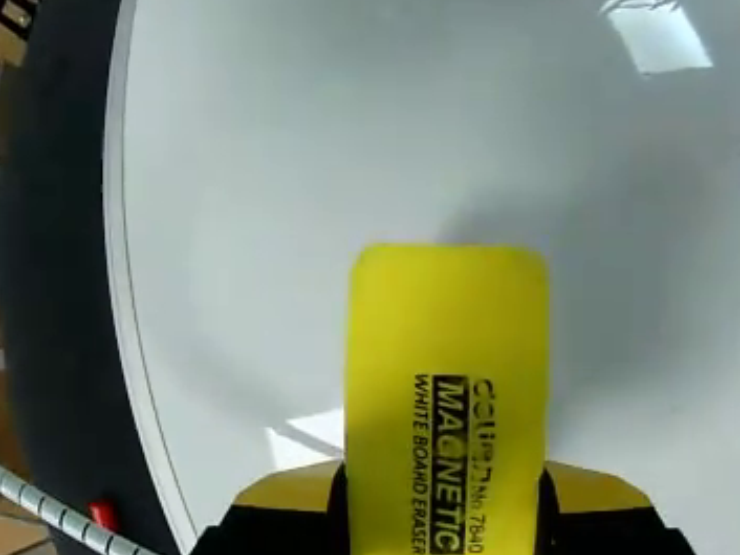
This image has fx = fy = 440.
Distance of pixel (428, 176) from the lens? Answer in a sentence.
The distance between the lens and pixel (428, 176) is 0.188 metres.
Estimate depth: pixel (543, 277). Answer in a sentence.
The distance from the camera to pixel (543, 277) comes out to 0.095 metres.
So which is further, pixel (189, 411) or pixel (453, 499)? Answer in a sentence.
When pixel (189, 411) and pixel (453, 499) are compared by camera distance, the farther is pixel (189, 411).
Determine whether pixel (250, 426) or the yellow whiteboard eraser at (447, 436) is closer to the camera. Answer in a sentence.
Of pixel (250, 426) and the yellow whiteboard eraser at (447, 436), the shallower in depth is the yellow whiteboard eraser at (447, 436).
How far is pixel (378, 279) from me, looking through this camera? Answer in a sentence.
In camera coordinates, pixel (378, 279) has a depth of 0.099 metres.
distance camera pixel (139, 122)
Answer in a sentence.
In camera coordinates, pixel (139, 122) has a depth of 0.229 metres.
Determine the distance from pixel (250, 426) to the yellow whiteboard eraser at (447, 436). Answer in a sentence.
As the crow flies, pixel (250, 426) to the yellow whiteboard eraser at (447, 436) is 0.133 metres.
